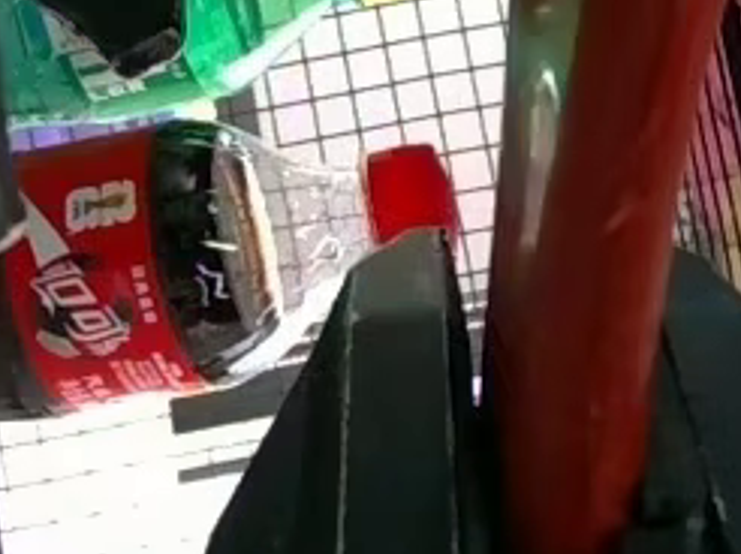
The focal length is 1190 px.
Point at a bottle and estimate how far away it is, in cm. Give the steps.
Pixel: (179, 254)
Edge pixels: (69, 145), (117, 397)
Apparent size = sqrt((117 - 69)**2 + (397 - 145)**2) = 257 px
Real size ~ 5.3 cm
Depth = focal length * real size / apparent size = 1190 * 5.3 / 257 = 24.5 cm
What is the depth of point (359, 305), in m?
0.080
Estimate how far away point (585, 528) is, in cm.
6.4
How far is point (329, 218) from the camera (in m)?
0.252
